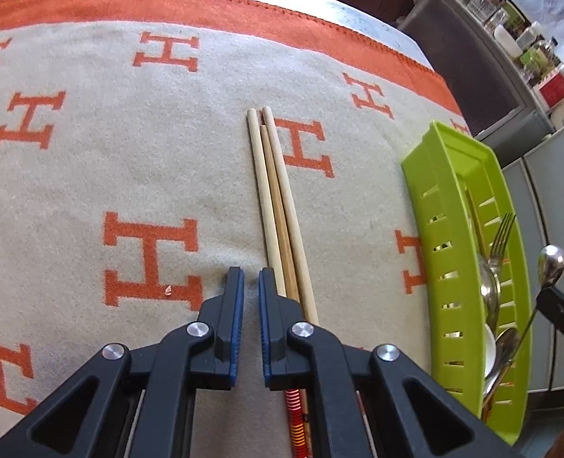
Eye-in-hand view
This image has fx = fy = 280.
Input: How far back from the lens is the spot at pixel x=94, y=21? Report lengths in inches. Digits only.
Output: 5.4
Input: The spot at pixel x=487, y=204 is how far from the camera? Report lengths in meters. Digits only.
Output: 0.222
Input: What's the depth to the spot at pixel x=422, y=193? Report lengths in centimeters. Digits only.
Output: 18.8
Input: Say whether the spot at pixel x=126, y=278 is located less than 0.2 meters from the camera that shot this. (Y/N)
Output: Y
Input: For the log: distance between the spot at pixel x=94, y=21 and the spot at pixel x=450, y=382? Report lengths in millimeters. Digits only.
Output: 384
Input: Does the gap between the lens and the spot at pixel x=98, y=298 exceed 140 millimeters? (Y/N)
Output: N
